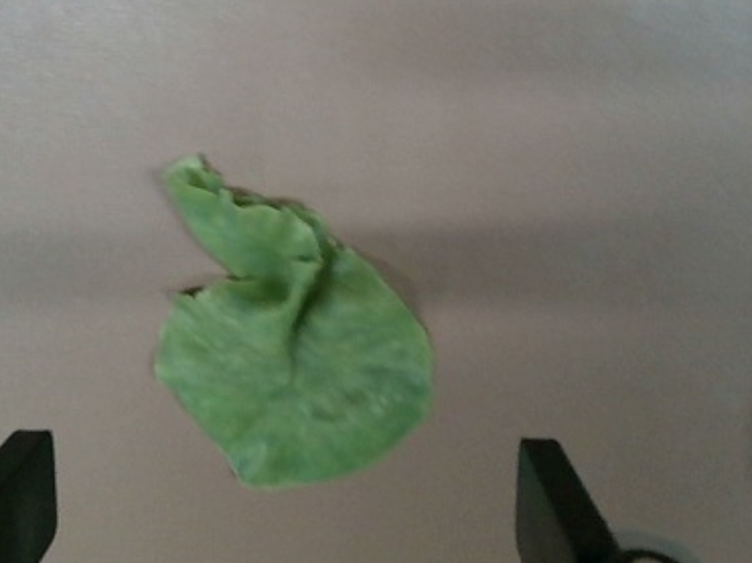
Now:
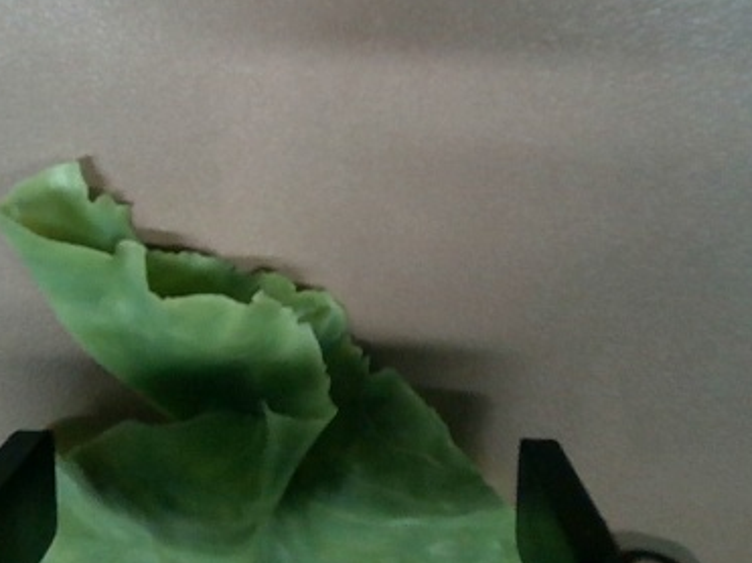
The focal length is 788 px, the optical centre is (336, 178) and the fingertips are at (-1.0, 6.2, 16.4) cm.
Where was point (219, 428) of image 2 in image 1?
[269, 279]
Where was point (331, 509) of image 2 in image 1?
[326, 326]
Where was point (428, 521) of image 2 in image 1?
[377, 329]
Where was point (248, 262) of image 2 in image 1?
[278, 198]
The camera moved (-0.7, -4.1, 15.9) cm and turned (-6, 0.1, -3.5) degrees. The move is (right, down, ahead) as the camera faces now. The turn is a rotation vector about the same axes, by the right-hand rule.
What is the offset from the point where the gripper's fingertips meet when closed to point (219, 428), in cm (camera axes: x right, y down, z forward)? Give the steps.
In image 1: (269, 279)
Lens distortion: small
With the camera's turn undone = (269, 279) rotated by (6, -0.1, 3.5) degrees = (265, 192)
Shift in y = 192 - 428 = -236 px
Pixels from centre = 192 - 178 = 14 px
Depth = (focal length * move down - pixels from centre * move ahead) / shift = (788 * (-4.1) - 14 * 15.9) / (-236) = (-3230.8 - 222.6) / (-236) = -3453.4 / (-236) = 14.6 cm
Right of the camera = (x - centre x) * depth / focal length = (219 - 336) * 14.6 / 788 = -2.2 cm
Down from the camera = (y - centre y) * depth / focal length = (428 - 178) * 14.6 / 788 = 4.6 cm
Offset = (right, down, depth) - fingertips = (-2.2, 4.6, 14.6) - (-1.0, 6.2, 16.4) = (-1.2, -1.6, -1.8) cm
Between the fingers? maybe
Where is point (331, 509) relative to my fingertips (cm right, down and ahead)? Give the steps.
In image 1: (326, 326)
Lens distortion: small
With the camera's turn undone = (326, 326) rotated by (6, -0.1, 3.5) degrees = (318, 241)
Shift in y = 241 - 509 = -268 px
Pixels from centre = 241 - 178 = 63 px
Depth = (focal length * move down - pixels from centre * move ahead) / shift = (788 * (-4.1) - 63 * 15.9) / (-268) = (-3230.8 - 1001.7) / (-268) = -4232.5 / (-268) = 15.8 cm
Right of the camera = (x - centre x) * depth / focal length = (331 - 336) * 15.8 / 788 = -0.1 cm
Down from the camera = (y - centre y) * depth / focal length = (509 - 178) * 15.8 / 788 = 6.6 cm
Offset = (right, down, depth) - fingertips = (-0.1, 6.6, 15.8) - (-1.0, 6.2, 16.4) = (0.9, 0.4, -0.6) cm
Between the fingers? yes
